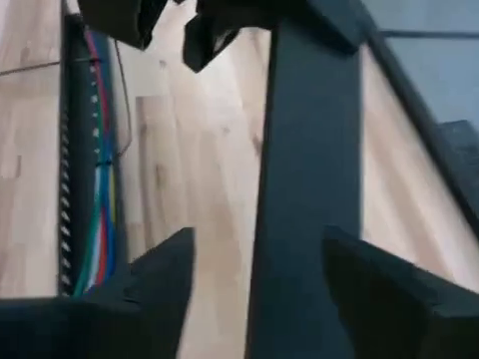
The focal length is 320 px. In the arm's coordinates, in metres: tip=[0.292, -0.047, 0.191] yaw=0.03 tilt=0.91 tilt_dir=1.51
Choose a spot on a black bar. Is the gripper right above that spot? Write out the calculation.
Black bar: at (311, 158)
Spot straight below the gripper: (212, 322)
Error right in the picture ≈ 0.028 m
Error up in the picture ≈ 0.044 m
Picture right, in the arm's axes = (cos(yaw), sin(yaw)) = (cos(0.03), sin(0.03)) = (1.000, 0.030)
Picture up, in the arm's axes = (-sin(yaw), cos(yaw)) = (-0.030, 1.000)
Move = error right × picture right + error up × picture up = 0.028 × (1.000, 0.030) + 0.044 × (-0.030, 1.000) = (0.027, 0.045) m
Target = tip + move = (0.292, -0.047) + (0.027, 0.045) = (0.319, -0.002) m
Distance to move = √(0.027² + 0.045²) = 0.052 m
Lined up (within 0.02 m)? 0.052 ≥ 0.02, so no
